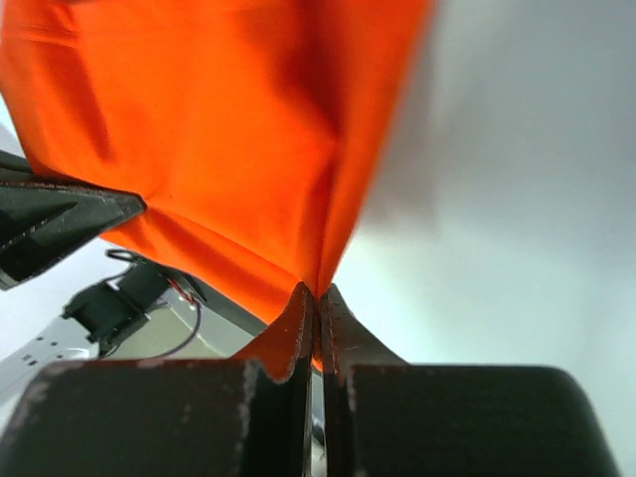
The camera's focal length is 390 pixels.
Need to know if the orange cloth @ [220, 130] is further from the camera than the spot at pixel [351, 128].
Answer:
yes
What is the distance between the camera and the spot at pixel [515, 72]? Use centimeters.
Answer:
10.0 centimeters
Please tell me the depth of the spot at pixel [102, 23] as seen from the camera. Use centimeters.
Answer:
18.1 centimeters
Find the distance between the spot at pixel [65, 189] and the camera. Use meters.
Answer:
0.221 meters
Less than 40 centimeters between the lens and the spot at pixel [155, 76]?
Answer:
yes
